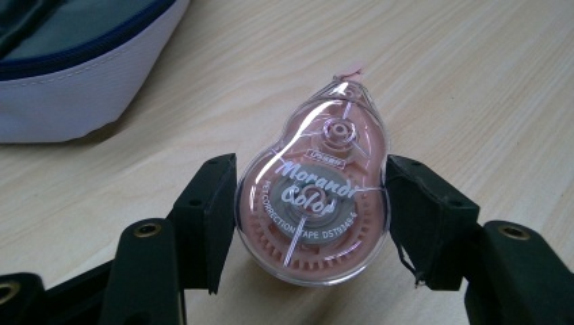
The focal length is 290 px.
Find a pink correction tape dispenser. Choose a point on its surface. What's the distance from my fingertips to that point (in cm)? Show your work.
Where the fingertips would meet: at (313, 179), depth ≈ 11.2 cm
Pink correction tape dispenser: at (312, 207), depth ≈ 8.6 cm
Forward = object depth - fingertip depth = 8.6 - 11.2 = -2.6 cm
Right of the fingertips ≈ -0.3 cm
Down from the fingertips ≈ 0.7 cm
Distance = sqrt(forward^2 + right^2 + down^2) = sqrt((-2.6)^2 + (-0.3)^2 + 0.7^2) = 2.7 cm
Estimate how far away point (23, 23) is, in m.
0.191
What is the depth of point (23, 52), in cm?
18.0
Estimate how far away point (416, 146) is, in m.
0.153
